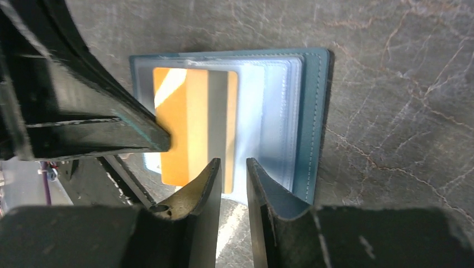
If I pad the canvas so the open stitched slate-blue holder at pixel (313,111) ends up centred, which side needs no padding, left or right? left
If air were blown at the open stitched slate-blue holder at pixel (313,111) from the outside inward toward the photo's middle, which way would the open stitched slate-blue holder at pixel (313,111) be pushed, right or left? left
